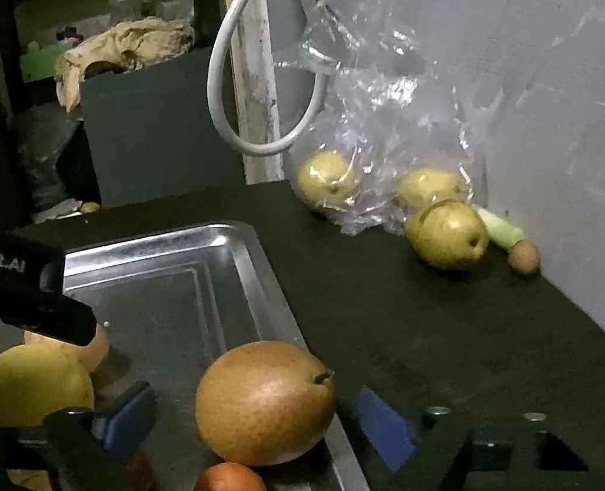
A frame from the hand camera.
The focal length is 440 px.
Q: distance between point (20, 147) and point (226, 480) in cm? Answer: 169.6
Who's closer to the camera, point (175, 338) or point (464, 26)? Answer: point (175, 338)
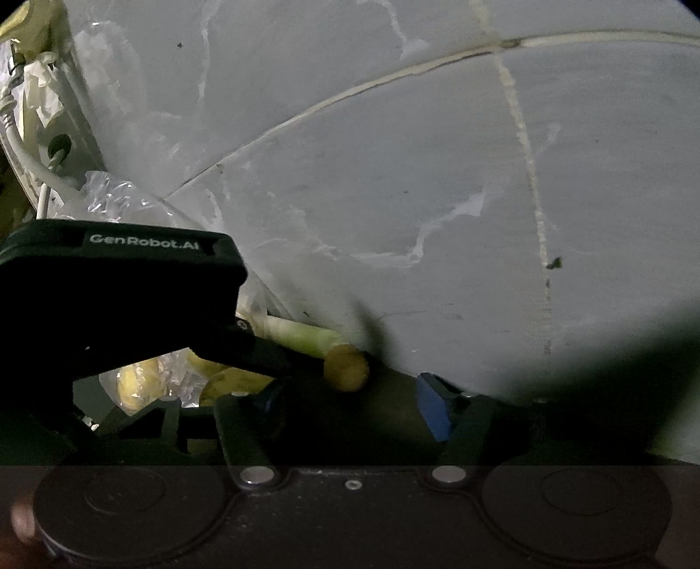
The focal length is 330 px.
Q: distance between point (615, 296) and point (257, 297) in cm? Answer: 21.3
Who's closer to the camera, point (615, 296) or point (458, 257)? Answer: point (615, 296)
